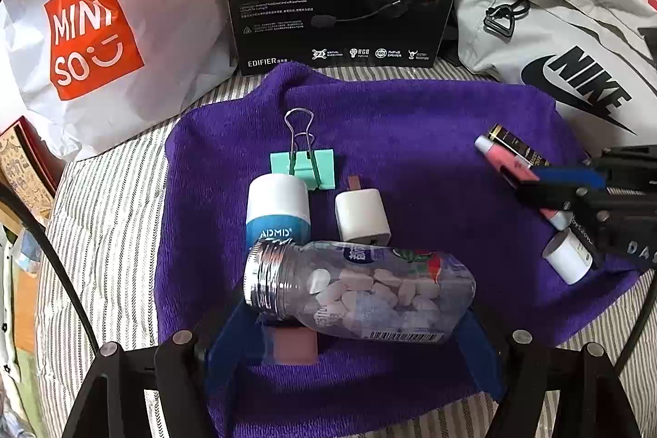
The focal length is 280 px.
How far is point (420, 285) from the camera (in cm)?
8.9
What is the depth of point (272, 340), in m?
0.11
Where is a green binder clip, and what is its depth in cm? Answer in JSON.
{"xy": [304, 162], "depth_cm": 17.9}
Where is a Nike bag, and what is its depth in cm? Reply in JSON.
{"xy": [563, 47], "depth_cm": 18.7}
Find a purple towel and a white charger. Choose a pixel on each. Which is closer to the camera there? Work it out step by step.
Purple towel: at (402, 144), depth ≈ 21.5 cm
White charger: at (361, 219), depth ≈ 15.1 cm
Compare the depths: 15.1 < 21.5
Answer: white charger
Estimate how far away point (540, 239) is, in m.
0.18
